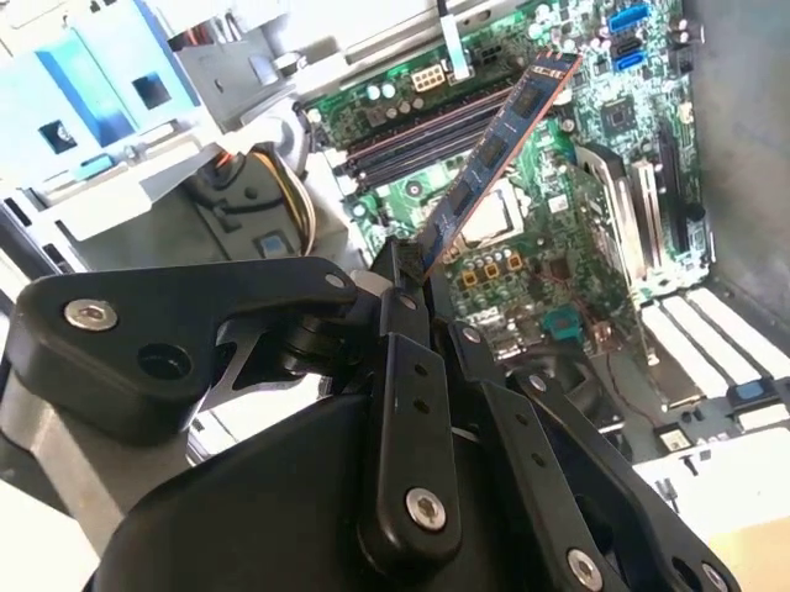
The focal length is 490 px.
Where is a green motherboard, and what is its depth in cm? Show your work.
Position in the image: (590, 228)
Opposite edges: (482, 28), (617, 343)
Apparent size = sqrt((617 - 482)^2 + (343 - 28)^2) = 343 px
Physical size: about 25.2 cm
Depth = focal length * physical size / apparent size = 490 * 25.2 / 343 = 36.0 cm
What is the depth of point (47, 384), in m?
0.064
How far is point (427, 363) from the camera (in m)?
0.097
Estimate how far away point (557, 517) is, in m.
0.071
